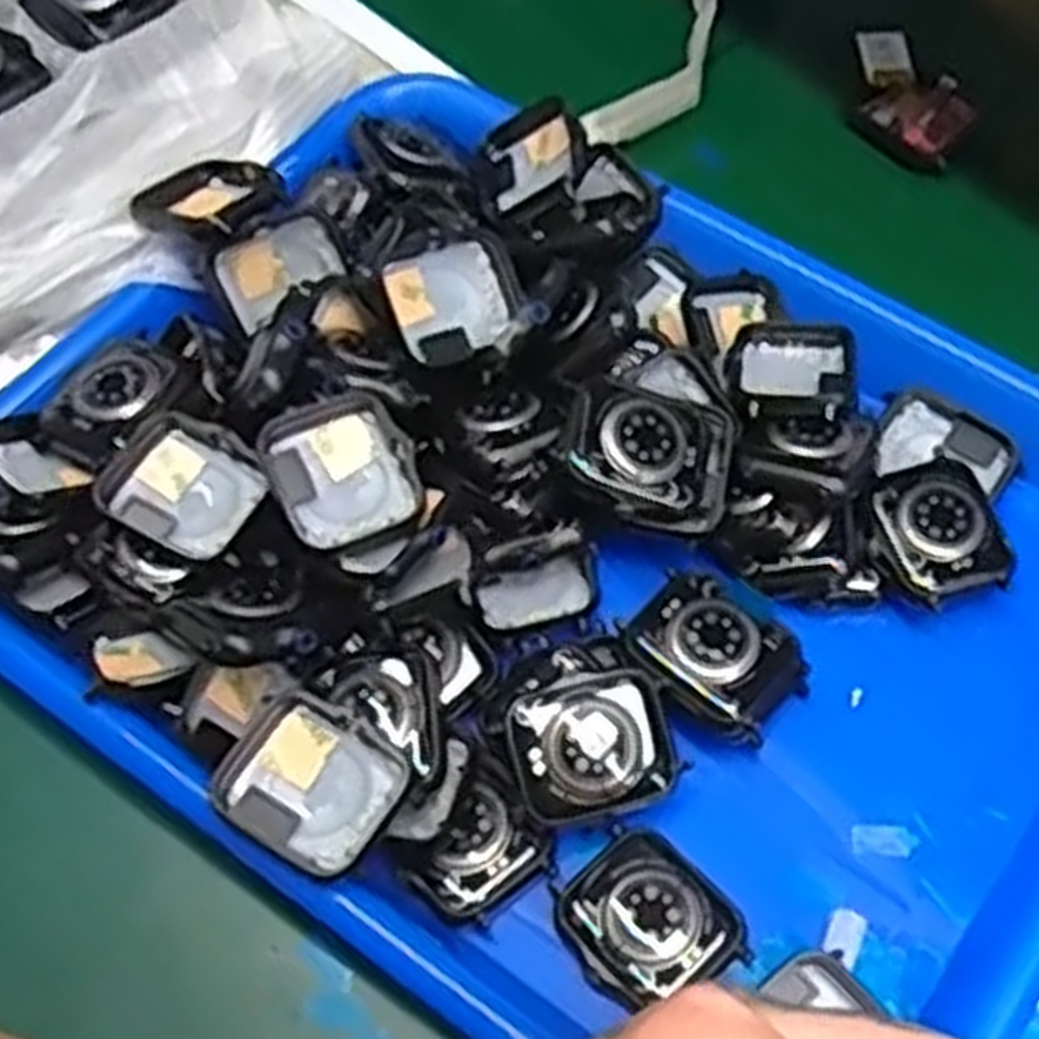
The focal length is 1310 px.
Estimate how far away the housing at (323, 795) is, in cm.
32.6
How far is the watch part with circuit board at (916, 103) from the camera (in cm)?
49.4
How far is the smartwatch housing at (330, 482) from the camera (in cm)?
36.1
